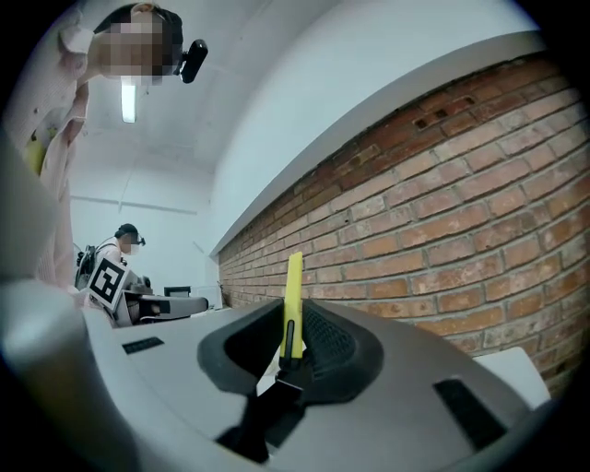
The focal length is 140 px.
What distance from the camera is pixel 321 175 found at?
1.775 feet

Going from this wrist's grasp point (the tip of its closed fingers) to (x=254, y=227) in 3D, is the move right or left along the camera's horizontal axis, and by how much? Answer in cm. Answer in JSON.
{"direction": "left", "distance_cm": 29.4}

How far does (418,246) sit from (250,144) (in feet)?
3.595

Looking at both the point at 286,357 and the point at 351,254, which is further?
the point at 351,254

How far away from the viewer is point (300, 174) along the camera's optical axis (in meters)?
0.552

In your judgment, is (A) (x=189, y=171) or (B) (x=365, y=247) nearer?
(B) (x=365, y=247)

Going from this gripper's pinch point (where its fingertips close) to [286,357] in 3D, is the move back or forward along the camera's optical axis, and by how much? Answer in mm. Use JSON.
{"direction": "back", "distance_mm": 23}

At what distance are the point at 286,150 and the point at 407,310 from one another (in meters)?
0.656

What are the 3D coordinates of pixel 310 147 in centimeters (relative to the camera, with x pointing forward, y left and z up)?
(41.8, -4.5, 28.6)

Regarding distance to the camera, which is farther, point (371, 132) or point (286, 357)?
point (371, 132)

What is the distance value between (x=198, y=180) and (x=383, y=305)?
9.650 feet

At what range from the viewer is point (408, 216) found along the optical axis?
29.9 cm

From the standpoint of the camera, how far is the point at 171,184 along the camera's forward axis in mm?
1776

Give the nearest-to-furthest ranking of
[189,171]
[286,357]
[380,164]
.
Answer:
[286,357] < [380,164] < [189,171]

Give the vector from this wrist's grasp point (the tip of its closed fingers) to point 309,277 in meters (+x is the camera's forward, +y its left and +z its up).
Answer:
(0.434, -0.058, -0.121)

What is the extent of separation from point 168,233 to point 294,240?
2067 mm

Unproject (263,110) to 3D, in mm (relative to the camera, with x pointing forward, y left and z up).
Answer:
(790, 242, 893)

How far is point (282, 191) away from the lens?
2.136ft

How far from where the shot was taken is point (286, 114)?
0.532 metres

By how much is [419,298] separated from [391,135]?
0.472 metres

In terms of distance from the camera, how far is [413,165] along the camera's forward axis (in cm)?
28.7

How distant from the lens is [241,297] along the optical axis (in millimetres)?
1065

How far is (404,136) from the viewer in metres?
0.299

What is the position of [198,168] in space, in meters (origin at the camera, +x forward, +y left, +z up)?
(2.176, 1.868, 1.249)

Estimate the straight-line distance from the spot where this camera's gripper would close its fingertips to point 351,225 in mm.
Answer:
376

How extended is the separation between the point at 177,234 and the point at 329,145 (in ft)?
7.413

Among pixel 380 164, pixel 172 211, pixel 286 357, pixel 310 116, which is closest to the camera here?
pixel 286 357
